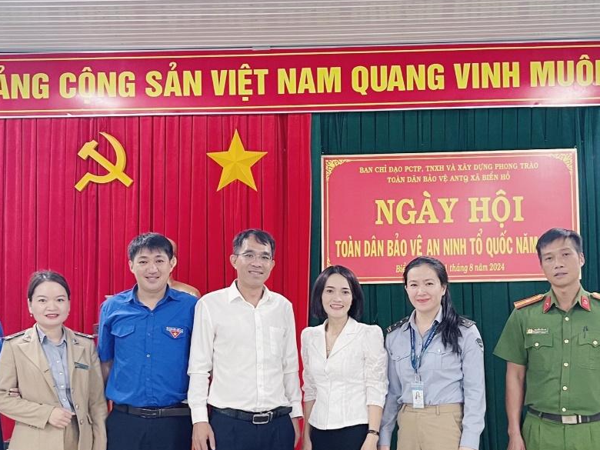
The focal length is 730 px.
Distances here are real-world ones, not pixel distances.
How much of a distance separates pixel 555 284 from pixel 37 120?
12.7 ft

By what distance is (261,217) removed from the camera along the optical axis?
4.99 m

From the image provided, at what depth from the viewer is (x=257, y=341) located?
8.14ft

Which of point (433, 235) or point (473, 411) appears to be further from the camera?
point (433, 235)

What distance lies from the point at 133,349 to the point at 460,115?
10.8ft

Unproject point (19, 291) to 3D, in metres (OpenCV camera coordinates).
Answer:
(-1.89, 0.46, 4.91)

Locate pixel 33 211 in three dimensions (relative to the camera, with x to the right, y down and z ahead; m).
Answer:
(-1.83, -0.09, 5.04)

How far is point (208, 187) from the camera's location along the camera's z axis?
5.05 m

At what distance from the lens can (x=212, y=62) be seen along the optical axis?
16.5ft

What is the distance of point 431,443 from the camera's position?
7.75ft

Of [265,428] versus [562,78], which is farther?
[562,78]

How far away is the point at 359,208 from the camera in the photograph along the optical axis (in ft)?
16.3

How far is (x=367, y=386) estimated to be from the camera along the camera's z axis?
2450 mm

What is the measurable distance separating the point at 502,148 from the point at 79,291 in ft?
9.95

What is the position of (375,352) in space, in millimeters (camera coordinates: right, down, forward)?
(258, 440, 2480)

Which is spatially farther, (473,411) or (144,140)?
(144,140)

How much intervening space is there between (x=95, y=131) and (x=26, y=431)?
3.09m

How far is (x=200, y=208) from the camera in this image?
503 cm

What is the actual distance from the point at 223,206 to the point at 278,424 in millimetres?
2706

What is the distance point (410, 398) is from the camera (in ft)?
7.95

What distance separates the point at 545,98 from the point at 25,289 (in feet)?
12.2
